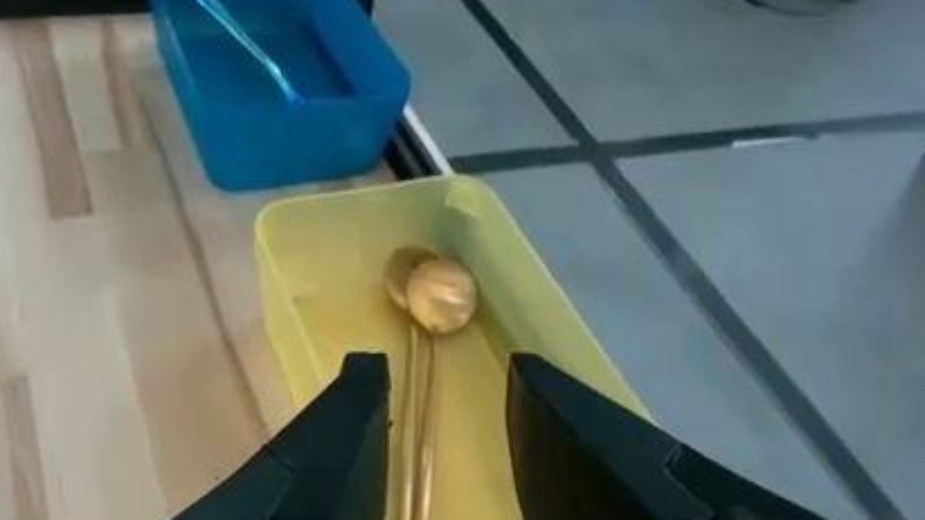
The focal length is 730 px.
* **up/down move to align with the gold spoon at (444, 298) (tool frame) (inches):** 3.7 down
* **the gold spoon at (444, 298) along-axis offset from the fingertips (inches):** 10.1
